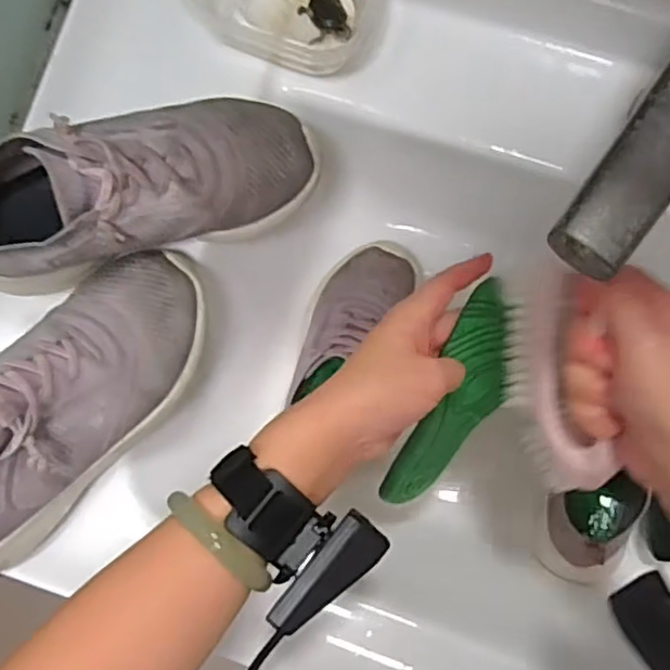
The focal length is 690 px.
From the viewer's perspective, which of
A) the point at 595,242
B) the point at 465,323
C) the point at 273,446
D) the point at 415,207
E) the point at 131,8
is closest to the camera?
the point at 595,242

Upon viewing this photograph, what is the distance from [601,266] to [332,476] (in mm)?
171

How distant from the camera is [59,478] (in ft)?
1.365

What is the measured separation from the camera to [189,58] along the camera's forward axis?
1.652 ft

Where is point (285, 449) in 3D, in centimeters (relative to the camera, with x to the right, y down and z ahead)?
(-2.4, 5.7, 34.3)

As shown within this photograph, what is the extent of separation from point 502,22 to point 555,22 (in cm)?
3.9

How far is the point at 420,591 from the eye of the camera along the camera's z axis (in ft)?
1.586

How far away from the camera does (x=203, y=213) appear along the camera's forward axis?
1.430 feet

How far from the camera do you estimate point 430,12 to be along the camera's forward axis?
1.606 feet

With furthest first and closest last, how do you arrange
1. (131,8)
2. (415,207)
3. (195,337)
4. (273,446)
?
(415,207) > (131,8) > (195,337) > (273,446)

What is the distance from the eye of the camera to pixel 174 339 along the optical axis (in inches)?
17.26

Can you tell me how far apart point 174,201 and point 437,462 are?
0.780ft

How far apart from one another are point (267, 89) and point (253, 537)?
0.313 meters

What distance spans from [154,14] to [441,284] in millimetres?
290

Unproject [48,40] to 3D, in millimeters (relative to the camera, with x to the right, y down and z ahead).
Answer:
(-193, -199, 495)

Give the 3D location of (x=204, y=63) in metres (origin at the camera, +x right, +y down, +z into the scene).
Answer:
(-0.090, -0.190, 0.502)

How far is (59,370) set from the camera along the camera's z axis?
15.94 inches

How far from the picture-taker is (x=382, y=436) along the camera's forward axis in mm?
359

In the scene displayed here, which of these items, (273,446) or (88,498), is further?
(88,498)

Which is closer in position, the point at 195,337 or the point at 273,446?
the point at 273,446

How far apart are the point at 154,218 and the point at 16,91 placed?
156mm

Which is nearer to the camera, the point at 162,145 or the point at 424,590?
the point at 162,145

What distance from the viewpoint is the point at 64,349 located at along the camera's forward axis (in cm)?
41.0
